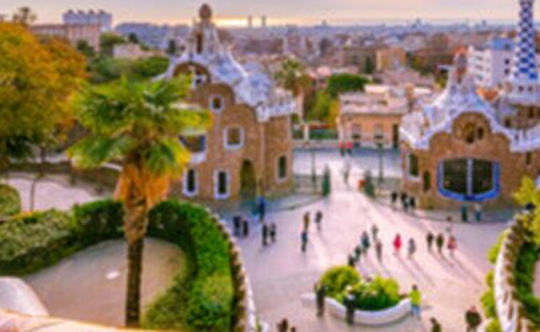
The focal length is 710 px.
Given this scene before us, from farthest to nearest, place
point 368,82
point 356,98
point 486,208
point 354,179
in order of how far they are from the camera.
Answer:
point 368,82 → point 356,98 → point 354,179 → point 486,208

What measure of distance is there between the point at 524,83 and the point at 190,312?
17852 millimetres

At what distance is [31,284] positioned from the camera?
57.3 ft

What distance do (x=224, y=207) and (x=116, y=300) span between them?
10.6 m

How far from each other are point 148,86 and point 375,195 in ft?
50.2

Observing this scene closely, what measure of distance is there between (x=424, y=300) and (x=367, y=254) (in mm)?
3763

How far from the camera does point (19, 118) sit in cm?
2340

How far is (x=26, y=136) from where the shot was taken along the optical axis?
87.1 ft

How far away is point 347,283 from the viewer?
55.3 feet

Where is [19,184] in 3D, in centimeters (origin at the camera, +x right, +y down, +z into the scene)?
(-1005, 73, 2909)

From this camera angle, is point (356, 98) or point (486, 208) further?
point (356, 98)

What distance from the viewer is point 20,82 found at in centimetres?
2407

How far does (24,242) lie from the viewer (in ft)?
61.0

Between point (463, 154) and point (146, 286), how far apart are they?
13.7 metres

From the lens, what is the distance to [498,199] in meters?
25.7

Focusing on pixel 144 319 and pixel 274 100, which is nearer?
pixel 144 319

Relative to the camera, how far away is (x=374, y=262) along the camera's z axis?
2008 centimetres

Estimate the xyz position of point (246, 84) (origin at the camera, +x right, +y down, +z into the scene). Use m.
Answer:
(-0.90, -3.11, 27.00)

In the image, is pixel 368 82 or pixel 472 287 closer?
pixel 472 287

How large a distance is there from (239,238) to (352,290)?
6.98 m

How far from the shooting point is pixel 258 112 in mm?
27053

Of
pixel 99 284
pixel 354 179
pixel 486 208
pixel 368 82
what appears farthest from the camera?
pixel 368 82

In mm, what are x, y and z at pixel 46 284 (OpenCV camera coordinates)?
(-5376, 2851, 17468)
